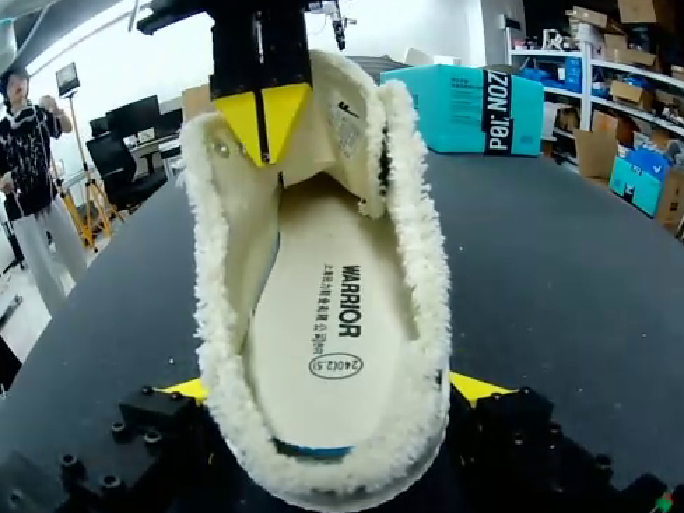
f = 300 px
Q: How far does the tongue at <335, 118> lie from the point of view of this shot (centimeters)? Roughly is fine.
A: 14 cm
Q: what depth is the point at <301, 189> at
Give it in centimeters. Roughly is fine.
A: 18 cm
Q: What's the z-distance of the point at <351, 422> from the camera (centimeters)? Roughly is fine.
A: 7 cm
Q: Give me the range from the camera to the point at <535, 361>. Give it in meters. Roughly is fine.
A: 0.11 m
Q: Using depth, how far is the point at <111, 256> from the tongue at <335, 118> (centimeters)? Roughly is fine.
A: 26 cm
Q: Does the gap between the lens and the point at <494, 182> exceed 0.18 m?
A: yep
